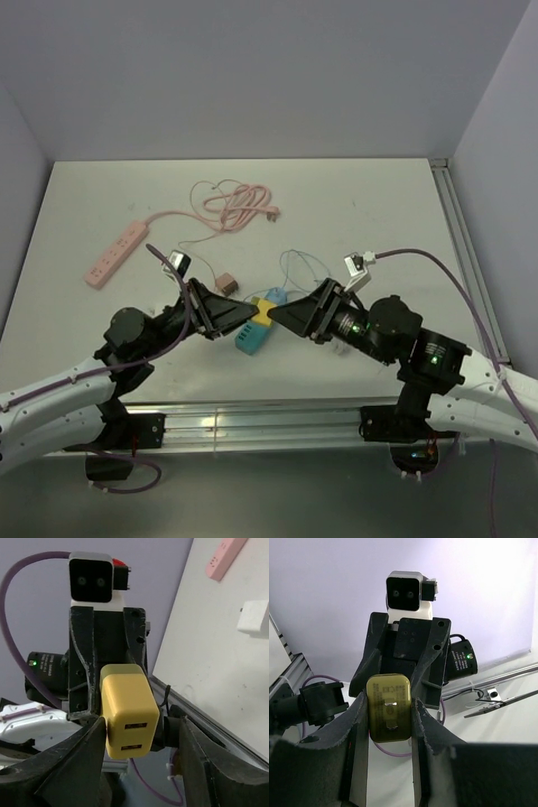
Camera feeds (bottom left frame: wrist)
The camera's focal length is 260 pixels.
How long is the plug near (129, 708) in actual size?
It's 6 cm long.
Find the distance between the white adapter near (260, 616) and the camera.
Close to 41 cm.
